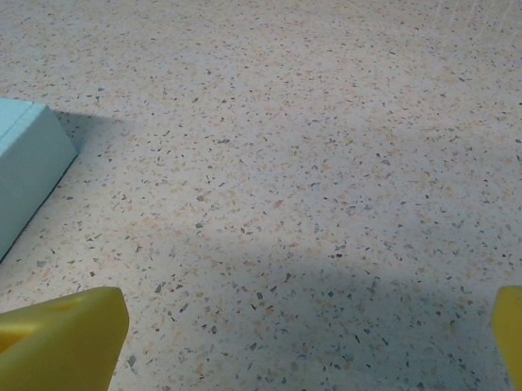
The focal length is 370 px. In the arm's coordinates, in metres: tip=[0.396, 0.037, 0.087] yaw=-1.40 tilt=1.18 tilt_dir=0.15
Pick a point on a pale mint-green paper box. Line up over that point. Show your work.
Pale mint-green paper box: at (36, 150)
Spot straight below the gripper: (302, 375)
Gap right in the picture ≈ -0.140 m
Gap up in the picture ≈ 0.098 m
Picture right, in the arm's axes = (cos(yaw), sin(yaw)) = (cos(-1.40), sin(-1.40)) = (0.170, -0.985)
Picture up, in the arm's axes = (-sin(yaw), cos(yaw)) = (0.985, 0.170)
Move = gap right × picture right + gap up × picture up = -0.140 × (0.170, -0.985) + 0.098 × (0.985, 0.170) = (0.073, 0.155) m
Target = tip + move = (0.396, 0.037) + (0.073, 0.155) = (0.469, 0.192) m
Distance to move = √(0.073² + 0.155²) = 0.171 m
Lined up before moving (within 0.02 m)? 0.171 ≥ 0.02, so no
